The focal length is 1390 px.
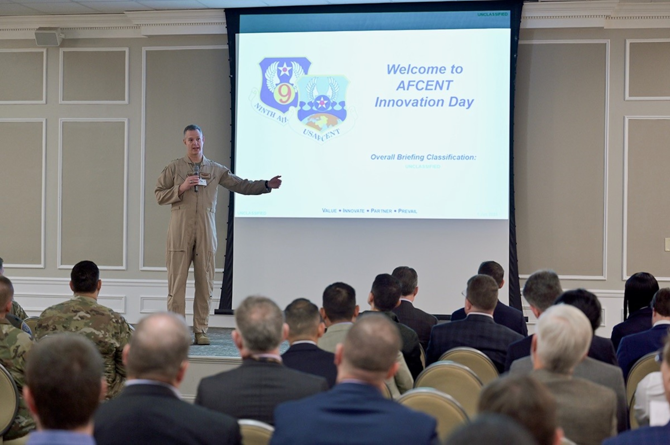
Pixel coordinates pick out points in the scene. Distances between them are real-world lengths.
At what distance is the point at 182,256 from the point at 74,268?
3831 millimetres

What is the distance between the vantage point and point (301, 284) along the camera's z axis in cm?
1373

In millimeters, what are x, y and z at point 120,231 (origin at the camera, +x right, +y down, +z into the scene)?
(-2253, 97, 14594)

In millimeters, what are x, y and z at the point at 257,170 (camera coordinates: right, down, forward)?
(-763, -510, 13633)

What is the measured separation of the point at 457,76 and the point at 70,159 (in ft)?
14.3

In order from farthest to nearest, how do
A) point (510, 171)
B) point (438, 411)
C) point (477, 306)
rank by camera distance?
1. point (510, 171)
2. point (477, 306)
3. point (438, 411)

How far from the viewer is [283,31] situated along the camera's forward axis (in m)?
13.6

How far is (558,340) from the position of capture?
4.20 m

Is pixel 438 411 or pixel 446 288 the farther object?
pixel 446 288

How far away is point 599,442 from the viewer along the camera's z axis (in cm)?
409

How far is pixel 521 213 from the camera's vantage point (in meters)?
13.4

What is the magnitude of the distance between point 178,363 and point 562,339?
4.04 ft

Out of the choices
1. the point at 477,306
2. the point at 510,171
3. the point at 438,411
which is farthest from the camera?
the point at 510,171

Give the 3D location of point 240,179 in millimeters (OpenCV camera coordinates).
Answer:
(-799, -362, 11719)

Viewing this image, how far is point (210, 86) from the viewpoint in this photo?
14320 mm

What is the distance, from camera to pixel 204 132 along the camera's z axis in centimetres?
1430

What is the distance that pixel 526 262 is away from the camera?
13.3 metres

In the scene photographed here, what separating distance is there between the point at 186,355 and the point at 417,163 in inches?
378

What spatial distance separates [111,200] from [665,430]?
1193 cm

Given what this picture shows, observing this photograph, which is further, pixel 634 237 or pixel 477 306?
pixel 634 237

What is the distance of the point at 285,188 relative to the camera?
44.6 feet

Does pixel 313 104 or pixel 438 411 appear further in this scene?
pixel 313 104

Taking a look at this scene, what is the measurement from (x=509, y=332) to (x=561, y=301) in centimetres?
64
